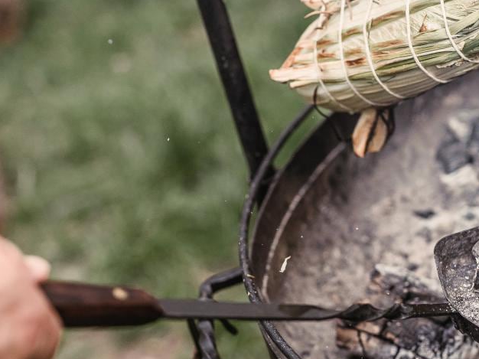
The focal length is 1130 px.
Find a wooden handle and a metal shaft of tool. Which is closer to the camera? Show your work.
Wooden handle: at (101, 305), depth ≈ 92.7 cm
Metal shaft of tool: at (298, 310), depth ≈ 105.8 cm
Depths: 92.7 < 105.8
Answer: wooden handle
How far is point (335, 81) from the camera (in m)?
1.198
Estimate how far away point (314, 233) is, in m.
1.407
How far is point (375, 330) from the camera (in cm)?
125.8
